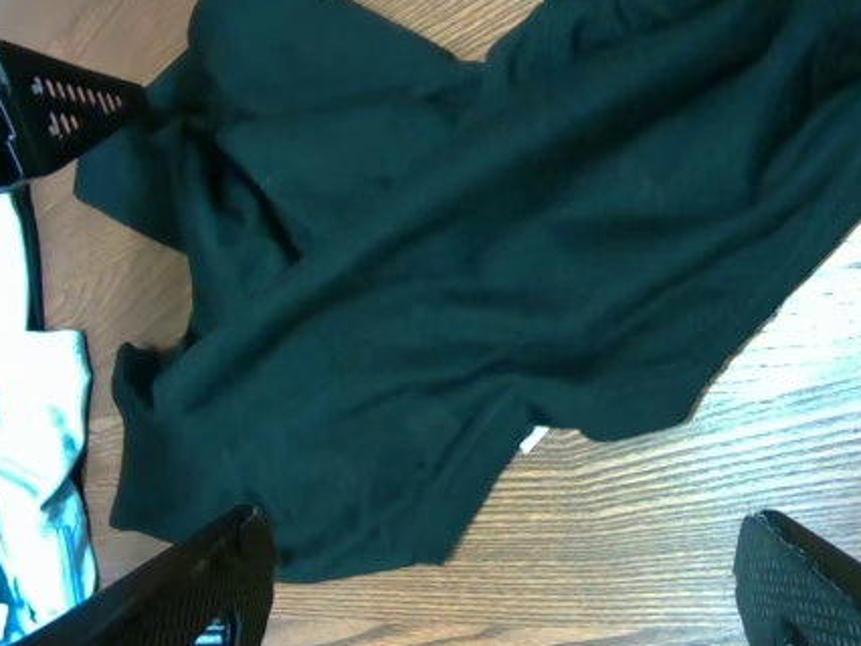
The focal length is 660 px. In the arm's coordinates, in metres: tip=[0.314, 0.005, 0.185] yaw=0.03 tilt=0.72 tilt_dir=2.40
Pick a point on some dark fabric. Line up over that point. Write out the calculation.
Dark fabric: at (498, 239)
Going straight down, the gripper lands at: (765, 413)
Offset right in the image ≈ -0.124 m
Offset up in the image ≈ 0.079 m
Image right, in the arm's axes = (cos(yaw), sin(yaw)) = (cos(0.03), sin(0.03)) = (1.000, 0.030)
Image up, in the arm's axes = (-sin(yaw), cos(yaw)) = (-0.030, 1.000)
Move = offset right × image right + offset up × image up = -0.124 × (1.000, 0.030) + 0.079 × (-0.030, 1.000) = (-0.126, 0.075) m
Goal = tip + move = (0.314, 0.005) + (-0.126, 0.075) = (0.188, 0.080) m
Distance to move = √((-0.126)² + 0.075²) = 0.147 m
Already lined up (within 0.02 m)? 0.147 ≥ 0.02, so no
